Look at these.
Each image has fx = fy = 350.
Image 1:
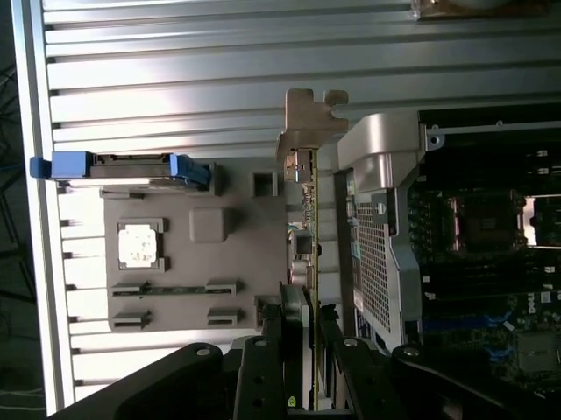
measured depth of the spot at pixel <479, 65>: 16.9 inches.
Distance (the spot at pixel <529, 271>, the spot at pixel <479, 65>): 10.3 inches.
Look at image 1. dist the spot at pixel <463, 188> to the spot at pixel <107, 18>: 19.0 inches.
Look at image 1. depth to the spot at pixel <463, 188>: 16.1 inches.
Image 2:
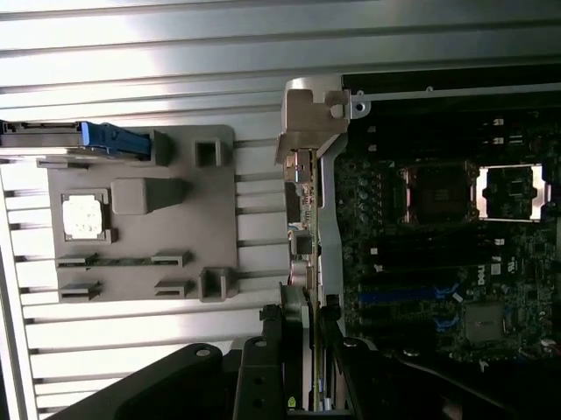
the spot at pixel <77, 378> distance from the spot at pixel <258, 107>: 16.3 inches.
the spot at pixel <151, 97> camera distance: 16.0 inches.
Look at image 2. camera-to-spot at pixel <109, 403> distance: 3.0 inches.
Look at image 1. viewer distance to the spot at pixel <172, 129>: 16.8 inches.
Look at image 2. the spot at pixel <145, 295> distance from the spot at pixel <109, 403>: 14.7 inches.
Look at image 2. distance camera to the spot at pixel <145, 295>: 16.6 inches.
